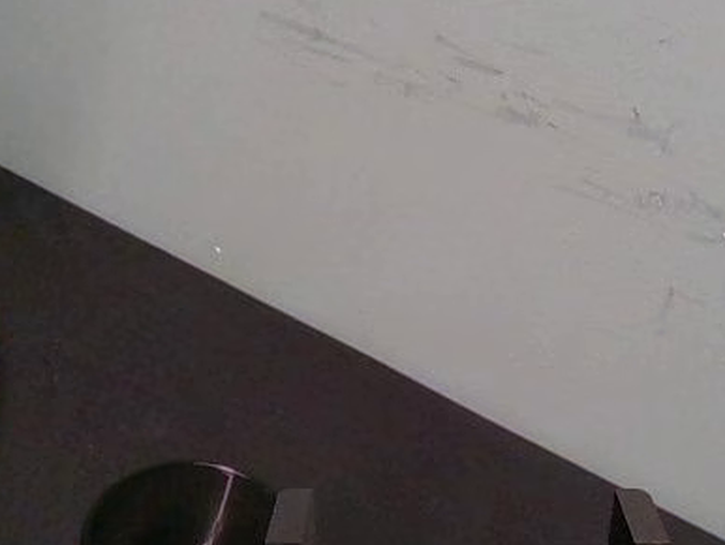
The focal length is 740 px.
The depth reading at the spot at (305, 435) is 36.7 cm.
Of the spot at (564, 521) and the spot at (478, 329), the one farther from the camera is the spot at (478, 329).
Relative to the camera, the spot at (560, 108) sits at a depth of 36.8 cm.
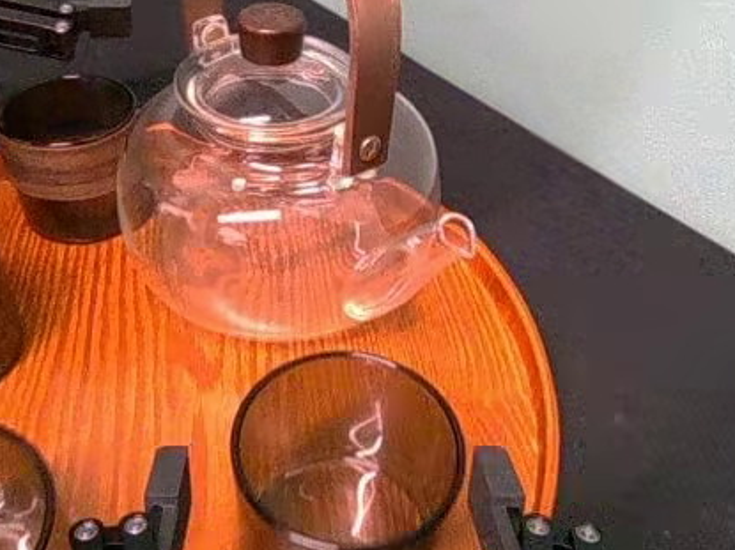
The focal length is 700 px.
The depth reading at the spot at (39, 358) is 28.2 cm.
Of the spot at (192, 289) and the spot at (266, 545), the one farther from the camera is the spot at (192, 289).
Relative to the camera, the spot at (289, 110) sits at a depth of 26.3 cm.
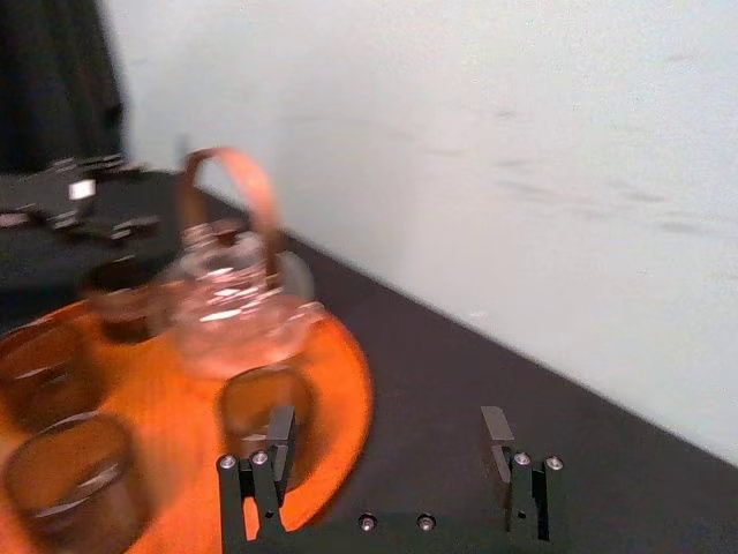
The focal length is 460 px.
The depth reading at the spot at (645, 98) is 33.2 cm.
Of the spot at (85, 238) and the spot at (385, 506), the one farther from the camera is the spot at (85, 238).
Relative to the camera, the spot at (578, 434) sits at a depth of 37.1 cm.
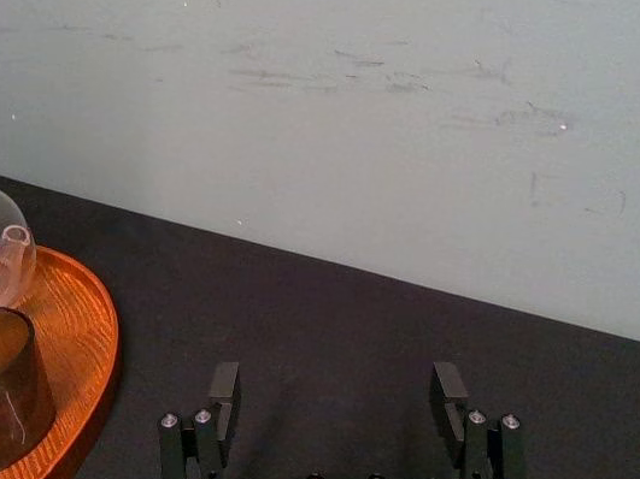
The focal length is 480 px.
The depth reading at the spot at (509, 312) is 39.2 cm.
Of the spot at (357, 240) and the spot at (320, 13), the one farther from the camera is the spot at (357, 240).
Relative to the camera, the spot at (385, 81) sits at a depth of 37.0 cm.
